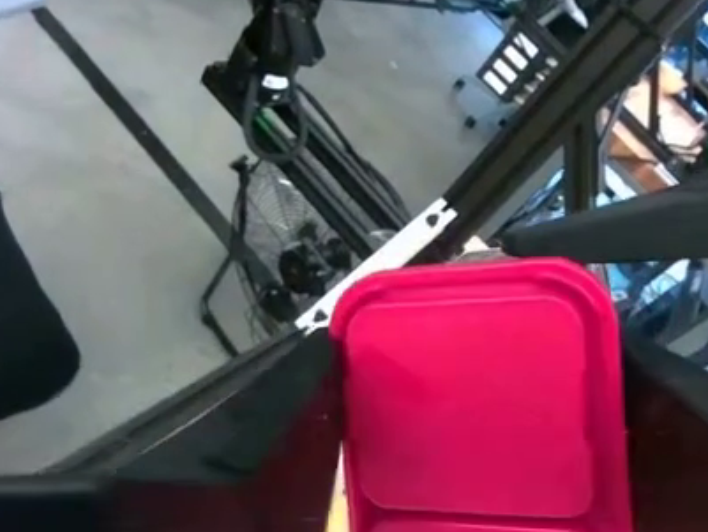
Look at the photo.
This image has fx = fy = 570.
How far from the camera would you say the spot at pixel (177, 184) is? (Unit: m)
1.64 m
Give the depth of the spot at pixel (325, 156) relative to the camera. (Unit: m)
0.57 m
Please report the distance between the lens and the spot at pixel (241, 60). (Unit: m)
0.53 m
